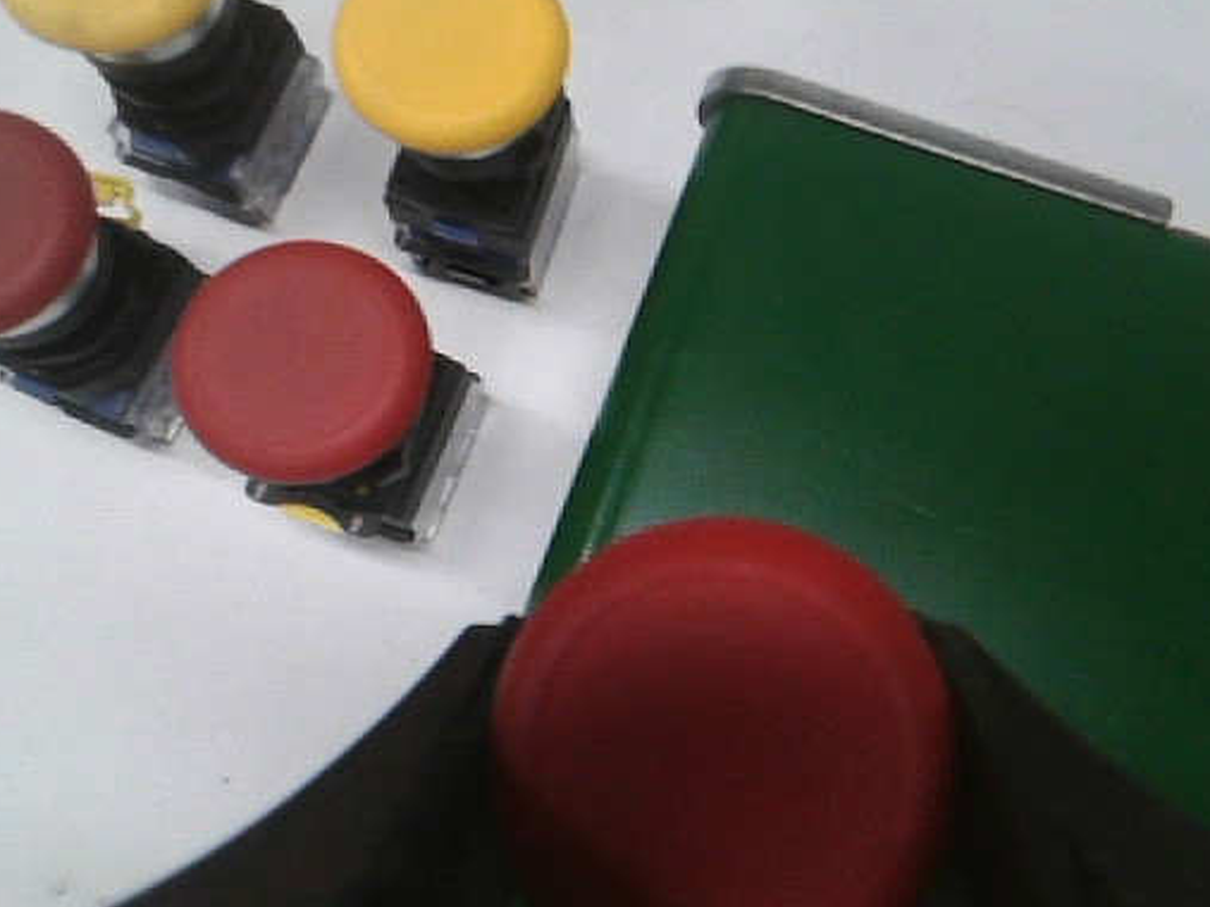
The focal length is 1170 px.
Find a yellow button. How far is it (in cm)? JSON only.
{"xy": [449, 32], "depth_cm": 19.2}
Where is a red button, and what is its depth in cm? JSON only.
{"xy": [724, 736], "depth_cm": 10.1}
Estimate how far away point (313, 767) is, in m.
0.24
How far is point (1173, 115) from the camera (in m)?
0.28
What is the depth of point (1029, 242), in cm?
19.6
